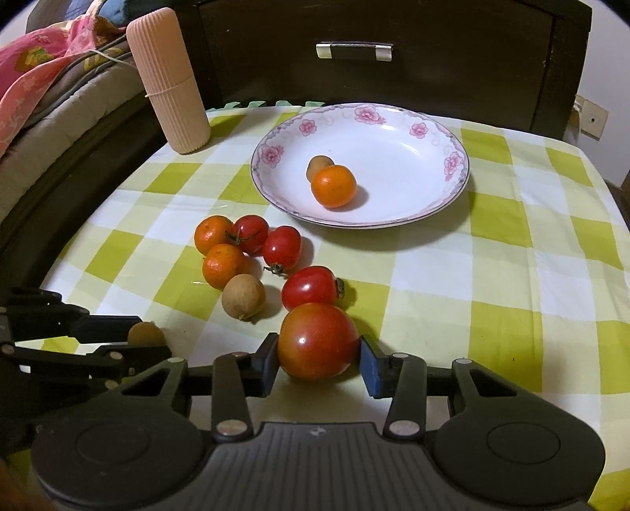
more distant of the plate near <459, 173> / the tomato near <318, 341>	The plate
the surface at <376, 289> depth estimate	18.9 cm
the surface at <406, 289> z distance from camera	18.5 cm
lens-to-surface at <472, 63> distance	23.0 cm
